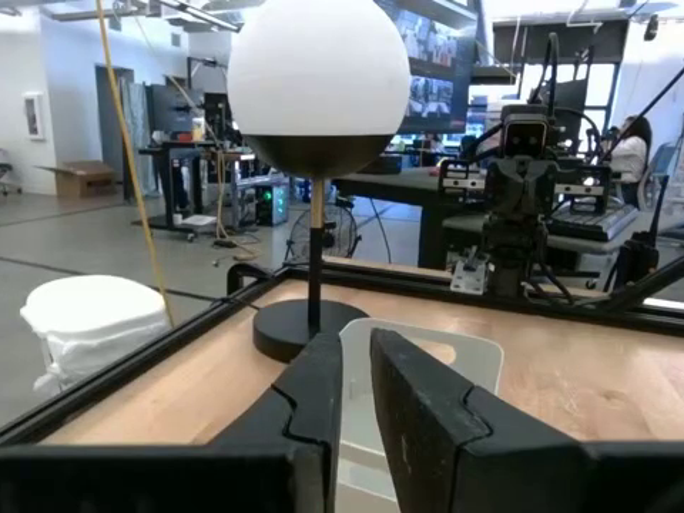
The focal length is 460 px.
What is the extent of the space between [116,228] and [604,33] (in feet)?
17.468

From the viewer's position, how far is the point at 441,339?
16.32 inches

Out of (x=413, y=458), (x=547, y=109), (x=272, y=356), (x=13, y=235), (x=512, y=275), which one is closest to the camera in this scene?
(x=413, y=458)

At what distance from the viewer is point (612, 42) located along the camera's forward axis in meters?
4.813

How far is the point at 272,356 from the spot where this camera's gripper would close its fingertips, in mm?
438

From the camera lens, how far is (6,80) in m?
5.337

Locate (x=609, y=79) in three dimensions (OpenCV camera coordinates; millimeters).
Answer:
(2698, -1799, 4875)

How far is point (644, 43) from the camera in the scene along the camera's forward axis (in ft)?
15.618

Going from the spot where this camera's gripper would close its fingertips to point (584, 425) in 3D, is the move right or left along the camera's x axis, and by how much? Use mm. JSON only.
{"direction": "right", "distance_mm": 224}

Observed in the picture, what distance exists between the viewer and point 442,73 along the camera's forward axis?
5.076ft

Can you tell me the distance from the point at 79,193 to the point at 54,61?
1.607m

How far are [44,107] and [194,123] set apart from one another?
2.414 m

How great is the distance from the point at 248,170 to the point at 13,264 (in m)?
2.412

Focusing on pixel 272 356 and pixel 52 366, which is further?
pixel 52 366

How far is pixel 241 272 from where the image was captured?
2.546 feet

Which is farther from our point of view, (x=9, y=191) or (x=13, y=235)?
(x=9, y=191)

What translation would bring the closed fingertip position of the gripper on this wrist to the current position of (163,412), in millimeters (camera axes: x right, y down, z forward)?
(-168, 124, 304)

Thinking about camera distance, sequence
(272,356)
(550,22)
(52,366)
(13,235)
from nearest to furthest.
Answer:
(272,356), (52,366), (13,235), (550,22)

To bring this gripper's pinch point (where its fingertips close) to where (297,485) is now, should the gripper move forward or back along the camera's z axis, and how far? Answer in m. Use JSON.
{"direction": "back", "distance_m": 0.071}

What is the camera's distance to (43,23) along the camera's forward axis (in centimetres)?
526.6

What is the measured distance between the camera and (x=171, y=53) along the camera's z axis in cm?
537.0

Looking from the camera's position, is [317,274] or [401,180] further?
[401,180]

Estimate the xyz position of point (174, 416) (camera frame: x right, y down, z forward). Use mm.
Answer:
(-154, 147, 411)

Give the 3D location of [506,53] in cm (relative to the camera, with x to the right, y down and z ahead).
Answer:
(165.9, -206.0, 481.6)

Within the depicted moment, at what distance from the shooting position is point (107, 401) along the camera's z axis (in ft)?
1.393

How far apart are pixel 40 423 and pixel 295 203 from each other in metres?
4.916

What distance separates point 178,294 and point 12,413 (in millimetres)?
1390
